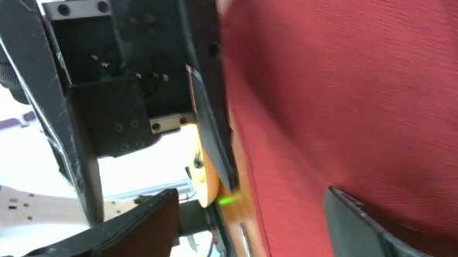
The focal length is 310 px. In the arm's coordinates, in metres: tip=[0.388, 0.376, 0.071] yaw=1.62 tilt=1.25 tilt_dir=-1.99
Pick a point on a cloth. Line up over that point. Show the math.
Cloth: at (360, 70)
Where the gripper would land: (329, 177)
Offset right in the picture ≈ 0.014 m
Offset up in the picture ≈ 0.058 m
Picture right, in the arm's axes = (cos(yaw), sin(yaw)) = (cos(1.62), sin(1.62)) = (-0.049, 0.999)
Picture up, in the arm's axes = (-sin(yaw), cos(yaw)) = (-0.999, -0.049)
Move = offset right × picture right + offset up × picture up = 0.014 × (-0.049, 0.999) + 0.058 × (-0.999, -0.049) = (-0.059, 0.011) m
Goal = tip + move = (0.388, 0.376) + (-0.059, 0.011) = (0.329, 0.387) m
Length of the move = √((-0.059)² + 0.011²) = 0.060 m
Lined up before the move (within 0.02 m)? 0.060 ≥ 0.02, so no
